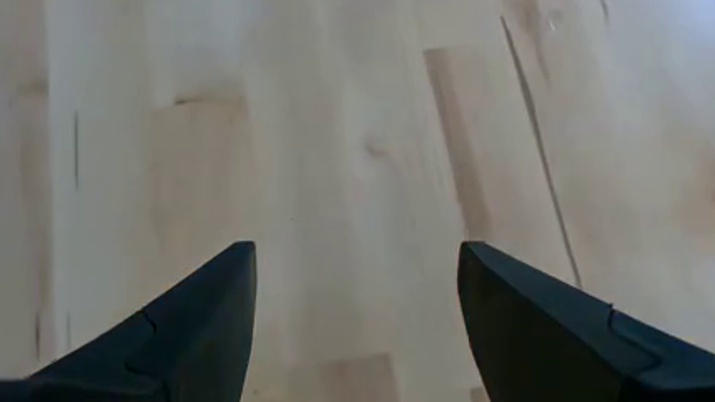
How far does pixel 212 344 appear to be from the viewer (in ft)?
0.242

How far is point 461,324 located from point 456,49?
0.431 ft

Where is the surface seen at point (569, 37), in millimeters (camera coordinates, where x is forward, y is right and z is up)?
(276, 106, 83)

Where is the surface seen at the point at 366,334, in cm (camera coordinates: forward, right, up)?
(22.9, 0.3, -5.6)

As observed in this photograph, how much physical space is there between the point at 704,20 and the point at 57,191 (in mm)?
330

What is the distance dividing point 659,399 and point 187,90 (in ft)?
0.748

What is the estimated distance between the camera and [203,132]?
240mm

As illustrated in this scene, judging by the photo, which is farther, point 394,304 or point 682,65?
point 682,65

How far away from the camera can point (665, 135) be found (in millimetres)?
269

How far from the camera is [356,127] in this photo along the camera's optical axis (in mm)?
250

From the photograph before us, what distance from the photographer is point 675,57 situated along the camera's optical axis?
28.1 centimetres

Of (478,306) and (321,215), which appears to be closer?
(478,306)

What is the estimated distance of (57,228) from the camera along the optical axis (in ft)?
0.729

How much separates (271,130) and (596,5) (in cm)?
18.1

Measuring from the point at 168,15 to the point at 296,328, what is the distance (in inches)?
6.26

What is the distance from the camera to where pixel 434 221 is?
24.4 cm

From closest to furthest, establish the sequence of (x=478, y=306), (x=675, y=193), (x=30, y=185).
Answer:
(x=478, y=306)
(x=30, y=185)
(x=675, y=193)

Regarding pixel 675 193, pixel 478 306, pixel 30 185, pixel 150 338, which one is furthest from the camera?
pixel 675 193

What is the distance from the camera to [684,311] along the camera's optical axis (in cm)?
24.9

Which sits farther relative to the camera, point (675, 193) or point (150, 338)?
point (675, 193)

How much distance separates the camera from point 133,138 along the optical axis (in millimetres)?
236

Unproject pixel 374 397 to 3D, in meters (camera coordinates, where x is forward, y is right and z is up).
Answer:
(0.224, 0.007, -0.080)

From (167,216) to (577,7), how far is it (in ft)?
0.751
